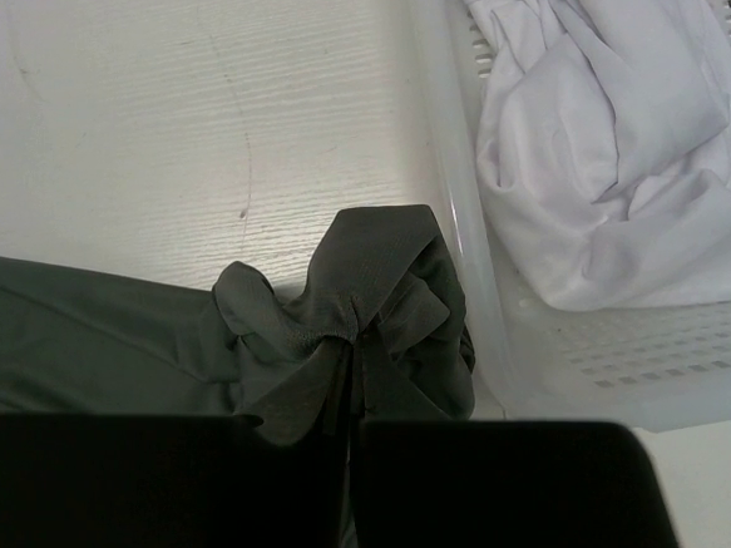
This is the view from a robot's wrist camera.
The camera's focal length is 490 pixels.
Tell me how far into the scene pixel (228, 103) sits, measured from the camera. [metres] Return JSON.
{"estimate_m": 0.310}

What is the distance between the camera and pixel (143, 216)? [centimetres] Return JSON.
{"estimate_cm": 30.8}

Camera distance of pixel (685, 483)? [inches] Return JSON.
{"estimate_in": 11.5}

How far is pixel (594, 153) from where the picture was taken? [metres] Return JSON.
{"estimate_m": 0.252}

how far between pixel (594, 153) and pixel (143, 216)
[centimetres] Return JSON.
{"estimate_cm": 26.5}

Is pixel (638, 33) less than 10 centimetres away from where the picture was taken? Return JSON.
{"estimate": false}

